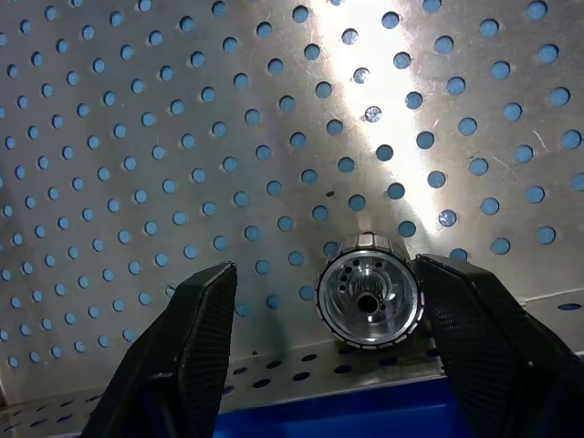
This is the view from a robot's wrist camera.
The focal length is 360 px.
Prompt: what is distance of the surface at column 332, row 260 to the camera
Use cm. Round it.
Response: approximately 13 centimetres

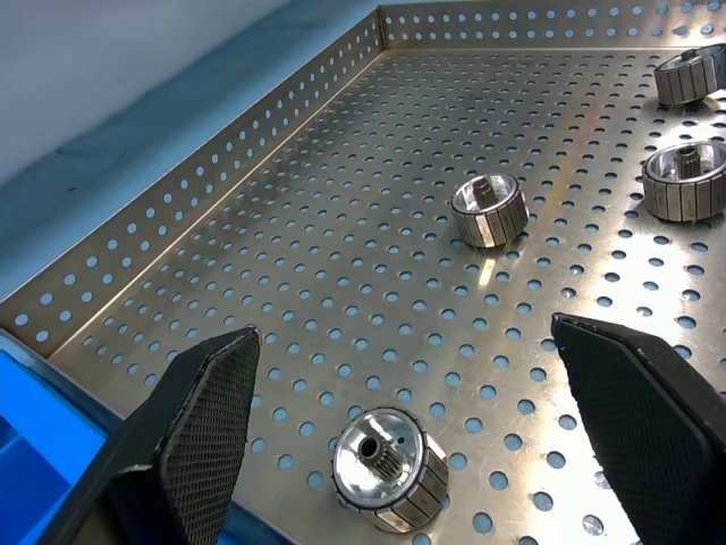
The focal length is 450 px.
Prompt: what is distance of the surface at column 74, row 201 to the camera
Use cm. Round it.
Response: approximately 35 centimetres

